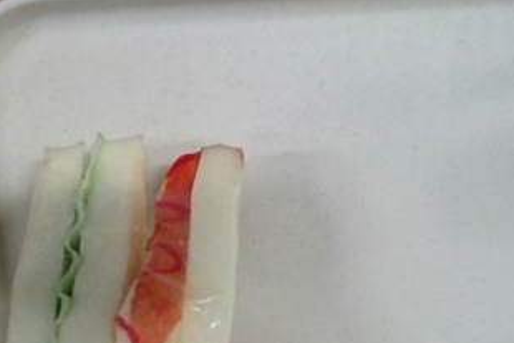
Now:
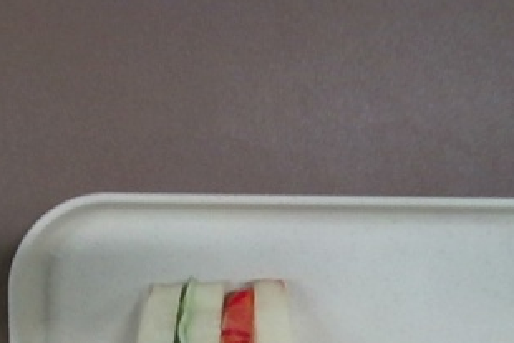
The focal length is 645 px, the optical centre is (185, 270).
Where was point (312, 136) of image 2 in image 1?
out of view
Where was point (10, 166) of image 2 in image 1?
out of view
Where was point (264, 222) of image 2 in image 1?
[237, 23]
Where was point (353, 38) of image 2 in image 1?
out of view
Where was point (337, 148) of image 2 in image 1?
out of view
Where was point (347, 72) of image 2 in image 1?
out of view
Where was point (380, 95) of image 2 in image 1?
out of view
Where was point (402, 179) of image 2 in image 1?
out of view
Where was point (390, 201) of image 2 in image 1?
out of view
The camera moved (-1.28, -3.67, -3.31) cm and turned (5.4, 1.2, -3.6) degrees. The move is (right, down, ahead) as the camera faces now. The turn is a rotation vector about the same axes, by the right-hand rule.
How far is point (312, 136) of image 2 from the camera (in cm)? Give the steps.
Match in image 1: out of view, so can't triangulate
Estimated depth: about 22.6 cm
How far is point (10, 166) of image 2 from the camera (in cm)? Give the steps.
Match in image 1: out of view, so can't triangulate
Estimated depth: about 22.9 cm
